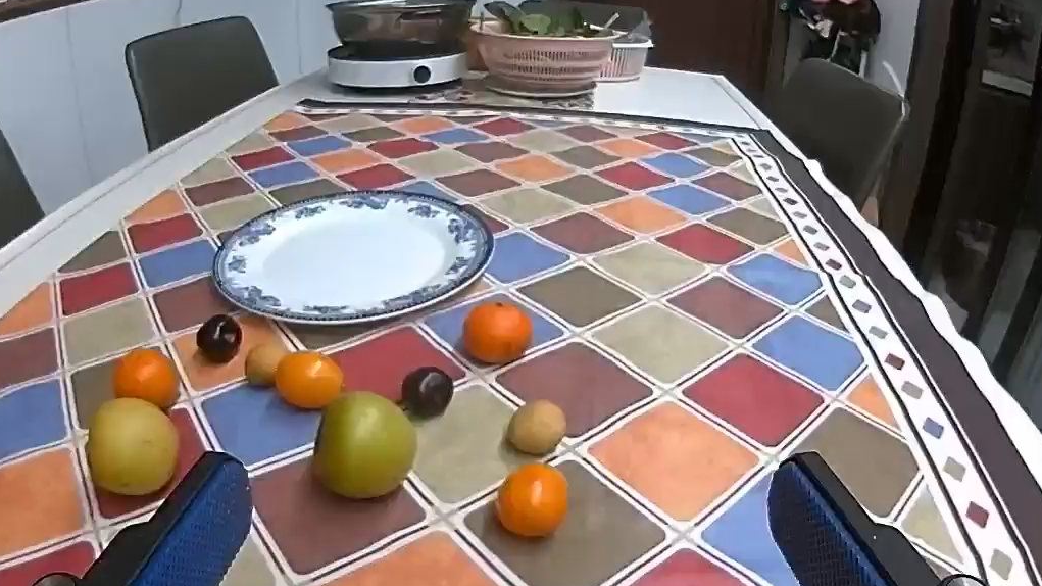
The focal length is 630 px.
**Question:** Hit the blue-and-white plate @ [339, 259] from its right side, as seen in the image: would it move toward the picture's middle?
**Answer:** No.

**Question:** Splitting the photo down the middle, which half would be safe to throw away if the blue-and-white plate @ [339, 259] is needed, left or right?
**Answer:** Right.

